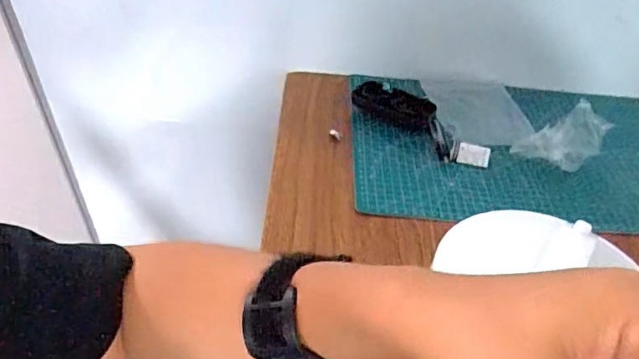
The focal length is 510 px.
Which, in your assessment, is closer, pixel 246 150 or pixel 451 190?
pixel 451 190

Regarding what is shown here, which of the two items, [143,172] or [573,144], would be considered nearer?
[573,144]

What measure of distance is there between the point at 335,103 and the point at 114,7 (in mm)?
346

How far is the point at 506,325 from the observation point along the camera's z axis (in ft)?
0.58

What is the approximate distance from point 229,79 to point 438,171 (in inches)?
14.17

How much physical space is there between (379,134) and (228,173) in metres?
0.42

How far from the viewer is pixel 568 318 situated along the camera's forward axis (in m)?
0.17

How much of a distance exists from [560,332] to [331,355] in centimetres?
10.9

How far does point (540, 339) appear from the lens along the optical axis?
0.17 m

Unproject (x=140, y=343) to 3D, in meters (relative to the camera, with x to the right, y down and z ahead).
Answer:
(-0.105, 0.097, 0.302)

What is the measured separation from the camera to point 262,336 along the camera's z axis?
0.26 metres

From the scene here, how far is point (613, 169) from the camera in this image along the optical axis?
613 mm

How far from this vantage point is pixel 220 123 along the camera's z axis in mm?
876

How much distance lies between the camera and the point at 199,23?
0.66 m

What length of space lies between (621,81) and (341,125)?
21.65 inches

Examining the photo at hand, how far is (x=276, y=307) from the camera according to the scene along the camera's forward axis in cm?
24.8

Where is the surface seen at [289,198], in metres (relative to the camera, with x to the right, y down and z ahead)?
(-0.034, 0.021, 0.574)

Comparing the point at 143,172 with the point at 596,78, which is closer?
the point at 596,78

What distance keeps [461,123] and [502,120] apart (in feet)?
0.19

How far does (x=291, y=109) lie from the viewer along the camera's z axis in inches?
25.84

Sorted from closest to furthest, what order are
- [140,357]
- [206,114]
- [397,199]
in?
[140,357]
[397,199]
[206,114]

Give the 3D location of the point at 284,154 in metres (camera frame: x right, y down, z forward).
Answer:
(-0.042, -0.030, 0.615)

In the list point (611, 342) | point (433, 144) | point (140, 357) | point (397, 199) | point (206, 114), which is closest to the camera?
point (611, 342)
